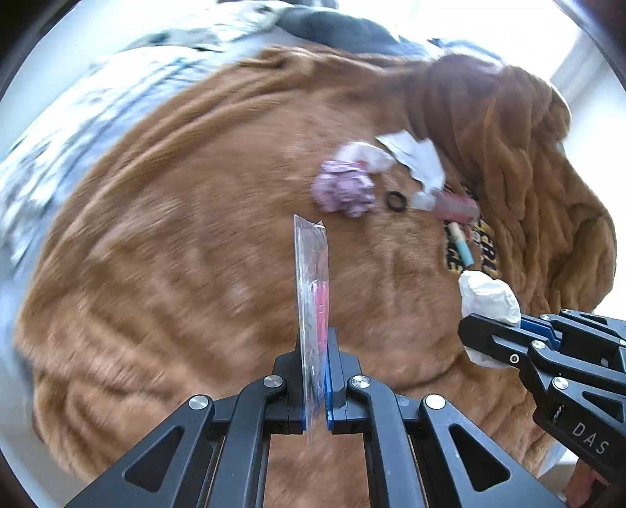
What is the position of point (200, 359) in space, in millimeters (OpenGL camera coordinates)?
(-99, -77, -183)

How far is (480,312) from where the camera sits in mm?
122

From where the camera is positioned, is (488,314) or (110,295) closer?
(488,314)

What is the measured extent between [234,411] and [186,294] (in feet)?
0.554

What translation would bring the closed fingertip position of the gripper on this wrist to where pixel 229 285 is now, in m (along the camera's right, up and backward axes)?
(-0.078, 0.021, -0.083)

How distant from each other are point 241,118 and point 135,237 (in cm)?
23.3

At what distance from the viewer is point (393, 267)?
0.264 metres

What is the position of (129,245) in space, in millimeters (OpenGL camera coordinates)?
(-196, 27, -199)

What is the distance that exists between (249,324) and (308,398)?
0.146 metres

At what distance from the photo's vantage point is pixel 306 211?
26.3 centimetres

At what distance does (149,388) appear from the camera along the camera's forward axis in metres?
0.151

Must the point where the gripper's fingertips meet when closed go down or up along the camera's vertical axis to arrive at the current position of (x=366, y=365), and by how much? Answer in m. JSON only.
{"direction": "down", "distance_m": 0.051}

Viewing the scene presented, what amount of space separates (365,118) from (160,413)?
1.662 ft

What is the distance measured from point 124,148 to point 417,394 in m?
0.467

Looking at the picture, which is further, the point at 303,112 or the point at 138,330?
the point at 303,112

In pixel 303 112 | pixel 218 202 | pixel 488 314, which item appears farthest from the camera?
pixel 303 112

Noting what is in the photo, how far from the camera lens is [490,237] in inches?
13.58

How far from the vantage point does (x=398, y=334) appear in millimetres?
233

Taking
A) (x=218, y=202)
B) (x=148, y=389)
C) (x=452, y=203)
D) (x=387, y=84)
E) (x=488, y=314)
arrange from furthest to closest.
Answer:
(x=387, y=84) > (x=452, y=203) > (x=218, y=202) > (x=148, y=389) > (x=488, y=314)

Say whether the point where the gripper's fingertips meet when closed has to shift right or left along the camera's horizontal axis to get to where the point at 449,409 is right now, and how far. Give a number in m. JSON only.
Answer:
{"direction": "right", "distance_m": 0.041}

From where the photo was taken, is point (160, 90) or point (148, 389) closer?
point (148, 389)

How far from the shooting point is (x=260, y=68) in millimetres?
387

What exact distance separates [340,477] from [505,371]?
236 millimetres

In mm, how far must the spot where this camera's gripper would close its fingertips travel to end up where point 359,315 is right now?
111

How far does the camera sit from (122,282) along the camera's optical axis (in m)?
0.185

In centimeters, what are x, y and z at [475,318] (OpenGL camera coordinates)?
(9.7, -2.9, -12.0)

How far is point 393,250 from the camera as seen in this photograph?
27.3 cm
